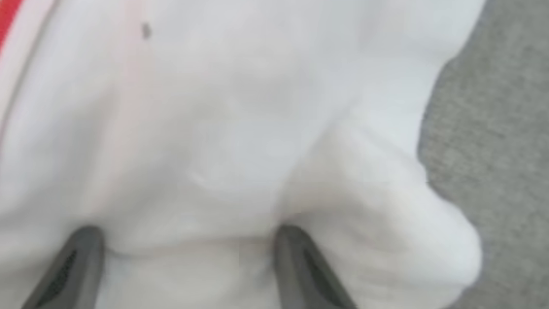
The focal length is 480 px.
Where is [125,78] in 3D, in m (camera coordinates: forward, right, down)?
(0.084, -0.027, -0.014)

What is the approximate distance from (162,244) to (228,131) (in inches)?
1.02

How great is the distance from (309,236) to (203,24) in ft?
0.15

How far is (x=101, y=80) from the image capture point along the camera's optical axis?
8.2 cm

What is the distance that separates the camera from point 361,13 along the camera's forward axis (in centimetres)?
9.8

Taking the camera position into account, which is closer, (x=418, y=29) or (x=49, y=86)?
(x=49, y=86)

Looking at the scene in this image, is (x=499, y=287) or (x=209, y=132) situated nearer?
(x=209, y=132)

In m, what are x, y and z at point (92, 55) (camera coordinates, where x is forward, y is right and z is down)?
(0.081, -0.032, -0.017)

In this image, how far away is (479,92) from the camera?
0.11 m

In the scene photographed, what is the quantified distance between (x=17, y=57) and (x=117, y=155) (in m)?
0.03

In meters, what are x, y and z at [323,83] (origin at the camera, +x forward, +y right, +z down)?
(0.095, 0.009, -0.013)

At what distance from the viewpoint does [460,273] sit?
0.10 m

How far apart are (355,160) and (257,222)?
0.02 metres

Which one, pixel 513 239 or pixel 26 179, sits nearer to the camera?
pixel 26 179

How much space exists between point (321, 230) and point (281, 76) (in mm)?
32

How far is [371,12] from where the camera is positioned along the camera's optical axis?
0.10 m

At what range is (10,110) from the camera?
77mm

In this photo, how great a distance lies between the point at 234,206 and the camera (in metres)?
0.09

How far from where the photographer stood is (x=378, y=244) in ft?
0.33

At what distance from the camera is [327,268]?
3.57 inches
